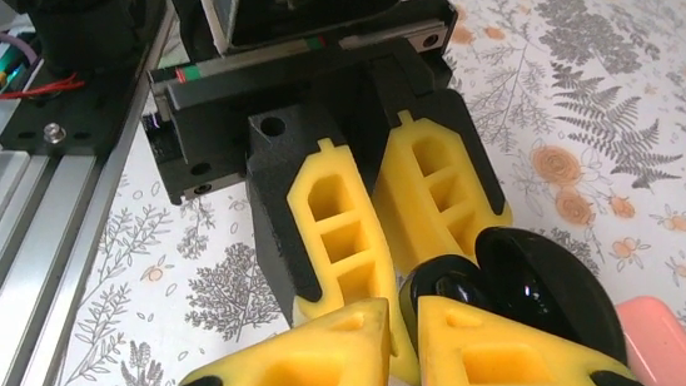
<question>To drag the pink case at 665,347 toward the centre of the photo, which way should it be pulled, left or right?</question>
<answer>Left.</answer>
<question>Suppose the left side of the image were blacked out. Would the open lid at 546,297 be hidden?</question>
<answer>No.</answer>
